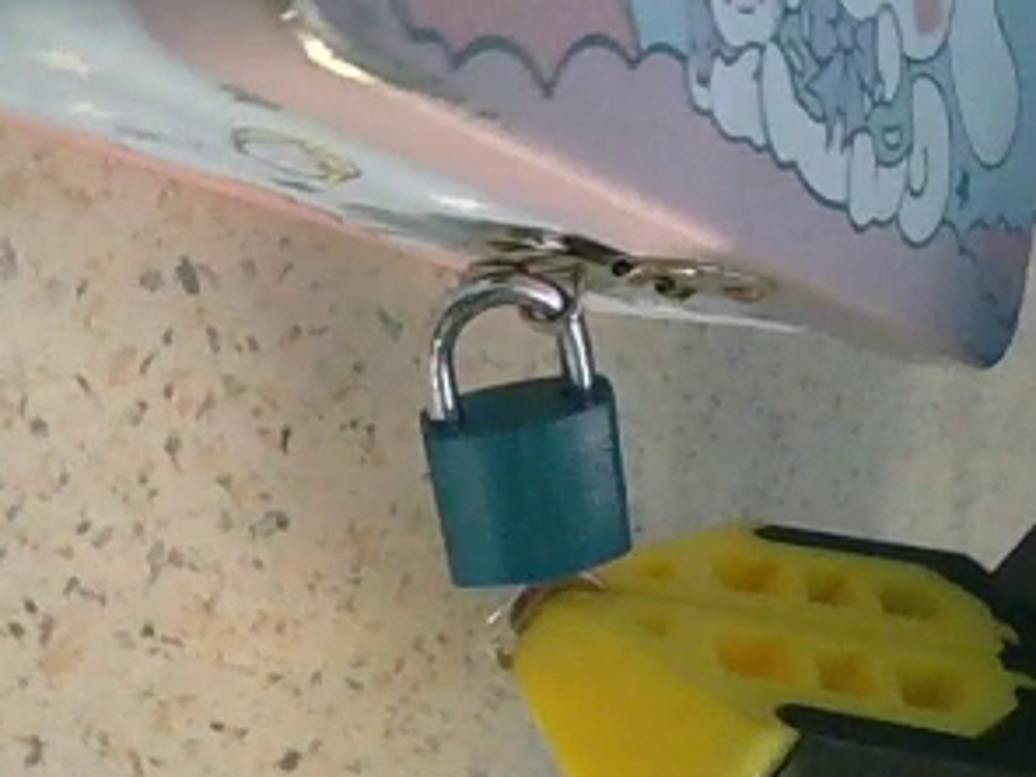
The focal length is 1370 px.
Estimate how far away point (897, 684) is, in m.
0.181
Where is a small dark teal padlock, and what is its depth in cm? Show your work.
Position in the image: (526, 460)
Edges: (424, 439), (615, 415)
Span in the image = sqrt((615 - 424)^2 + (439 - 415)^2) = 193 px
Actual span: about 2.4 cm
Depth = focal length * actual span / span in the image = 1370 * 2.4 / 193 = 17.0 cm
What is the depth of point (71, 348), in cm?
16.1
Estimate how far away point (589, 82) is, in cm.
11.0
